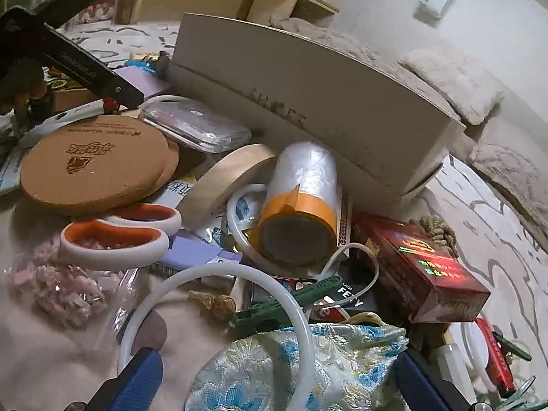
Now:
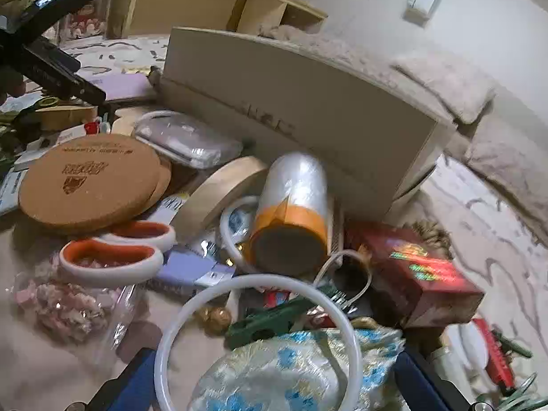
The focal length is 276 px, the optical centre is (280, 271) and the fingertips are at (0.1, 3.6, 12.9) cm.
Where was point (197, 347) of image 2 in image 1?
[198, 337]
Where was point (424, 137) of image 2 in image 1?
[438, 131]
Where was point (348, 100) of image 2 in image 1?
[361, 93]
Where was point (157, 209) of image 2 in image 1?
[163, 192]
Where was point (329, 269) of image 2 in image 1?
[337, 261]
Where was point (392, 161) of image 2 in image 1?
[403, 155]
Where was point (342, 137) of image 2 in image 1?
[354, 129]
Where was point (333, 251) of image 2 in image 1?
[341, 243]
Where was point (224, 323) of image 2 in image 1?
[228, 312]
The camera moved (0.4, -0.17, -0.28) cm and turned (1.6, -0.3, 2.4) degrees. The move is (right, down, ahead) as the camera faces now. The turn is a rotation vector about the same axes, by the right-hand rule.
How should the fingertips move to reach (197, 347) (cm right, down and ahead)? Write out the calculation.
Same point in image 1: (198, 337)
Lens distortion: small
Corrected for the turn = (198, 337) rotated by (-1.6, 0.3, -2.4) degrees = (202, 348)
Shift in x = 202 − 197 = 5 px, too small to triangulate
Estimated depth ≈ 11.8 cm
Right of the camera ≈ -3.8 cm
Down from the camera ≈ 3.5 cm
From the fingertips = (right, down, depth) − fingertips = (-3.8, 3.5, 11.8) − (0.1, 3.6, 12.9) = (-3.9, -0.1, -1.1) cm
Between the fingers? maybe
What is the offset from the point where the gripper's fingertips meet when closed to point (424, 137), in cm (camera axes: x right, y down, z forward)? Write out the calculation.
Same point in image 1: (438, 131)
Lens distortion: too large to triangulate
Estimated depth ≈ 14.0 cm
Right of the camera ≈ 9.0 cm
Down from the camera ≈ -8.4 cm
From the fingertips = (right, down, depth) − fingertips = (9.0, -8.4, 14.0) − (0.1, 3.6, 12.9) = (8.9, -12.0, 1.1) cm
Between the fingers? no
